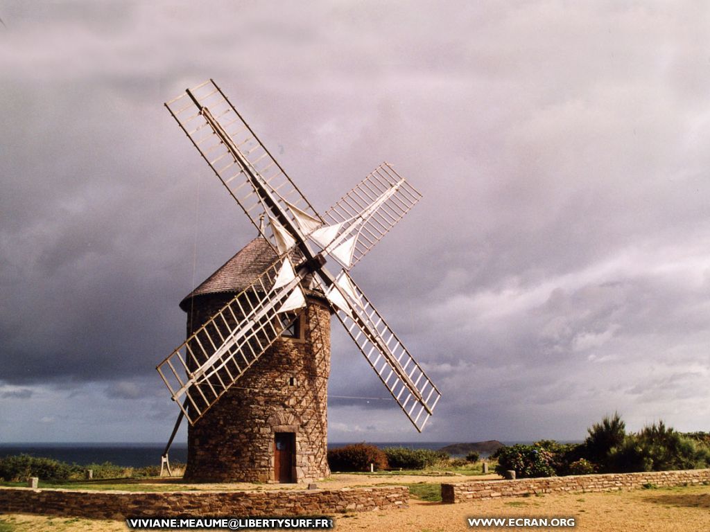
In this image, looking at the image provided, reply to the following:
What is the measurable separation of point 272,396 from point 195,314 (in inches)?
147

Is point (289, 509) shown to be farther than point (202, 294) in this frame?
No

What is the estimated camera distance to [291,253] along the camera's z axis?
19.3 meters

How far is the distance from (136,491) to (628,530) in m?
10.4

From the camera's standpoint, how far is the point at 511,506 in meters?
13.3

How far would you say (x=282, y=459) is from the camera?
18.3 metres

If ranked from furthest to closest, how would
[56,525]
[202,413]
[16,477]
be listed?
[16,477]
[202,413]
[56,525]

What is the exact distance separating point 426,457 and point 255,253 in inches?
559

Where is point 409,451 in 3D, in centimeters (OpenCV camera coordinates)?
(266, 907, 2908)

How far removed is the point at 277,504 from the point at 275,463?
5962 millimetres

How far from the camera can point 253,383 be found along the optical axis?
59.9 feet

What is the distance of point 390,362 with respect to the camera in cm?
1944

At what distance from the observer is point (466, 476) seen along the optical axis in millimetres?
21125

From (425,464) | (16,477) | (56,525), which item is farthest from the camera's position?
(425,464)

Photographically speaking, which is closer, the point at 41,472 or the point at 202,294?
the point at 202,294

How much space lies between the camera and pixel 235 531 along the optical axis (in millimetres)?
11453

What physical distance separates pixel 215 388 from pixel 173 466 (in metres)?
11.0

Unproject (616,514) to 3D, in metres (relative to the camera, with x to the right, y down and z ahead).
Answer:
(5.51, 5.23, 12.51)

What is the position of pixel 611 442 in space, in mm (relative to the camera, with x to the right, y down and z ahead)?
(8194, 5666, 19016)

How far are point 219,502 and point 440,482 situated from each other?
8.87 metres

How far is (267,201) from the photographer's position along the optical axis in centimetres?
1875

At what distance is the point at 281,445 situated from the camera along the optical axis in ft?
60.4
